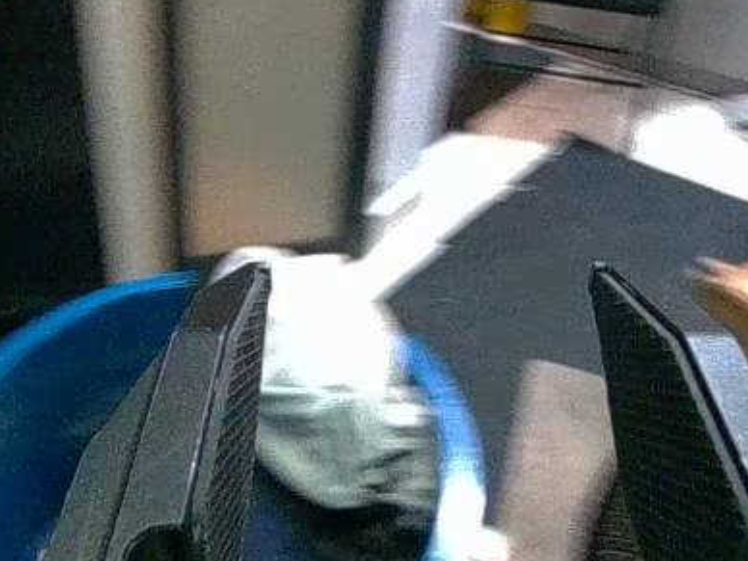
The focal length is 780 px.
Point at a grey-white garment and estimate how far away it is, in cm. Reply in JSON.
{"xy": [346, 427], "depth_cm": 46.7}
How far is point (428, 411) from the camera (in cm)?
48.5
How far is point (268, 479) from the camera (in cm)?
50.5
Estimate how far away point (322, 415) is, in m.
0.459
